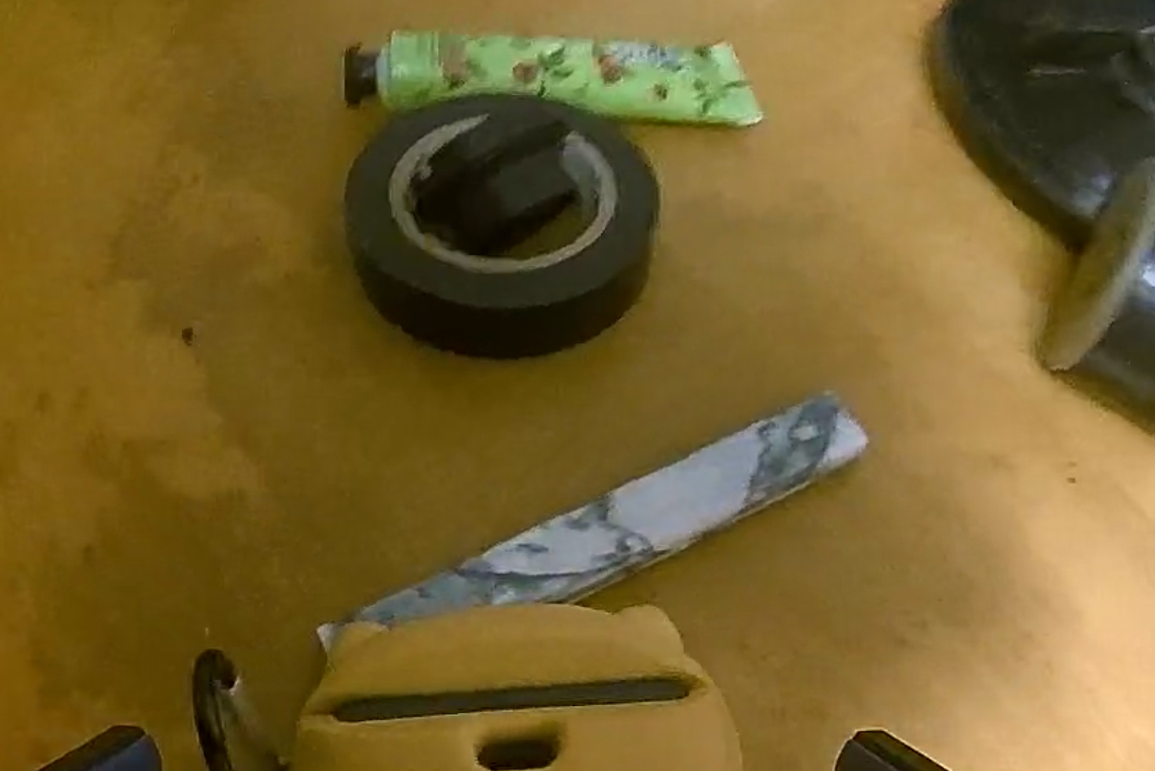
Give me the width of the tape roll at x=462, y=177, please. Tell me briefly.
Side to side, the width of the tape roll at x=462, y=177 is about 6.9 cm.
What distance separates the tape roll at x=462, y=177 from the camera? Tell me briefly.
In this image, the depth of the tape roll at x=462, y=177 is roughly 22.3 cm.
